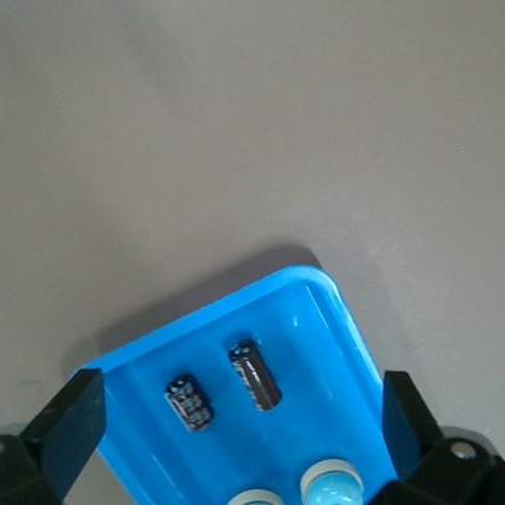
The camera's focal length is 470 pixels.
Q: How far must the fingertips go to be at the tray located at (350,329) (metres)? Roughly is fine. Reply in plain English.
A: Straight-line range from the fingertips to the tray located at (350,329): 0.28 metres.
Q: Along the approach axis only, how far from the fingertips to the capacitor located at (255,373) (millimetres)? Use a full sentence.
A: The capacitor located at (255,373) lies ahead of the gripper tips, along the gripper axis, by 256 millimetres.
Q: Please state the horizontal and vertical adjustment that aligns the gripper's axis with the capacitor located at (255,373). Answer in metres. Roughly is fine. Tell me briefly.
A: Go 0.01 metres left and 0.10 metres down.
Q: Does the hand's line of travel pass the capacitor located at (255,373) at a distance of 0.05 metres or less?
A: no
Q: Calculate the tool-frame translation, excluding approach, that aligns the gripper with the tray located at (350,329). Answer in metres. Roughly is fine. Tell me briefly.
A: Move the gripper 0.08 metres right and 0.06 metres down.
